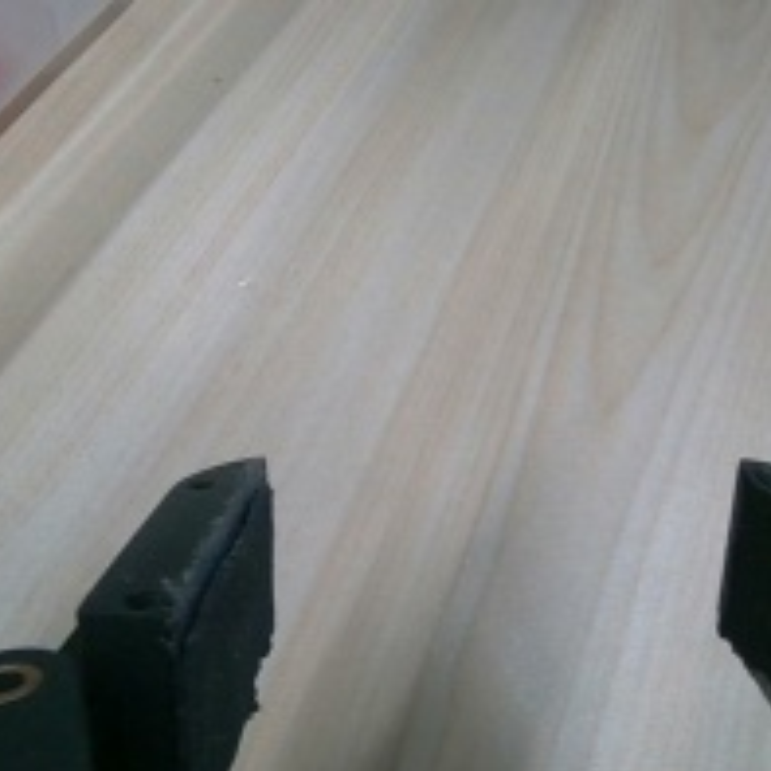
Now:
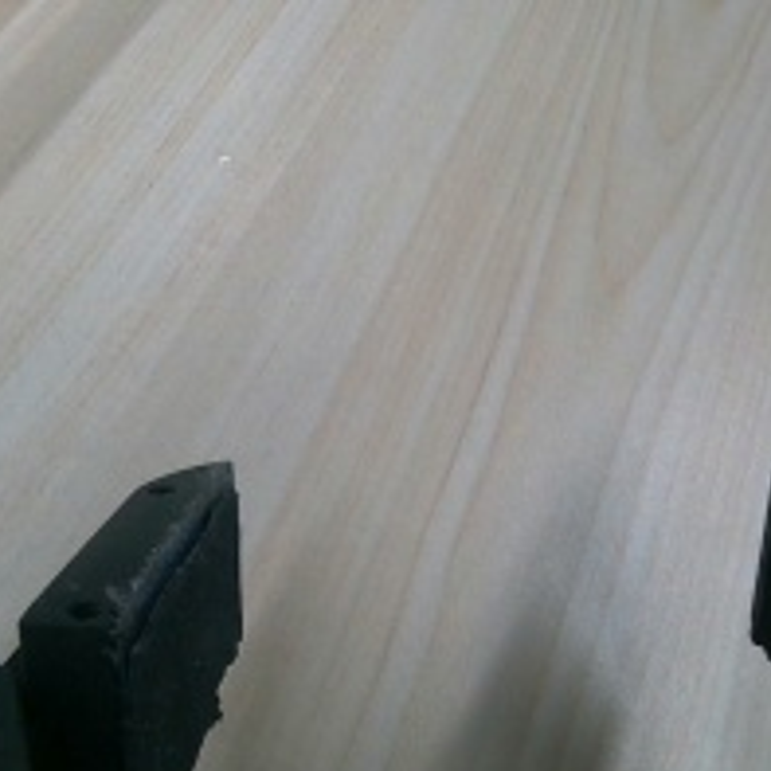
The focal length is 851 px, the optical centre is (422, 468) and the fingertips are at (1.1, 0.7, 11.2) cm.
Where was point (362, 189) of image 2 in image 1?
[374, 314]
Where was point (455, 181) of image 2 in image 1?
[461, 306]
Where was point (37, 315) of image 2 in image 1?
[74, 438]
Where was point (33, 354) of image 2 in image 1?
[68, 477]
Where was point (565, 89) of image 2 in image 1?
[563, 214]
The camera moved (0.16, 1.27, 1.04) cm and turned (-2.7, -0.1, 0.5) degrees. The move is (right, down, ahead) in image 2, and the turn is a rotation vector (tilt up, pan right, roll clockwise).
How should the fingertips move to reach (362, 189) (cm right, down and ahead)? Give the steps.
Match in image 1: (374, 314)
Lens distortion: small
Without the rotation = (374, 314) rotated by (2.7, 0.1, -0.5) degrees = (373, 273)
Disparity in y = 273 − 189 = 84 px
Pixels from centre = 273 − 468 = -195 px
Depth = (focal length × move down − pixels from centre × move ahead) ÷ disparity = (851 × 1.27 − (-195) × 1.04) ÷ 84 = (1080.77 − (-202.8)) ÷ 84 = 1283.57 ÷ 84 = 15.3 cm
Right of the camera = (x − centre x) × depth ÷ focal length = (362 − 422) × 15.3 ÷ 851 = -1.1 cm
Down from the camera = (y − centre y) × depth ÷ focal length = (189 − 468) × 15.3 ÷ 851 = -5.0 cm
Offset = (right, down, depth) − fingertips = (-1.1, -5.0, 15.3) − (1.1, 0.7, 11.2) = (-2.2, -5.7, 4.1) cm
Between the fingers? no
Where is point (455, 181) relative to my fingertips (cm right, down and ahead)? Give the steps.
Match in image 1: (461, 306)
Lens distortion: small
Without the rotation = (461, 306) rotated by (2.7, 0.1, -0.5) degrees = (461, 264)
Disparity in y = 264 − 181 = 83 px
Pixels from centre = 264 − 468 = -204 px
Depth = (focal length × move down − pixels from centre × move ahead) ÷ disparity = (851 × 1.27 − (-204) × 1.04) ÷ 83 = (1080.77 − (-212.16)) ÷ 83 = 1292.93 ÷ 83 = 15.6 cm
Right of the camera = (x − centre x) × depth ÷ focal length = (455 − 422) × 15.6 ÷ 851 = 0.6 cm
Down from the camera = (y − centre y) × depth ÷ focal length = (181 − 468) × 15.6 ÷ 851 = -5.3 cm
Offset = (right, down, depth) − fingertips = (0.6, -5.3, 15.6) − (1.1, 0.7, 11.2) = (-0.5, -6.0, 4.4) cm
Between the fingers? no
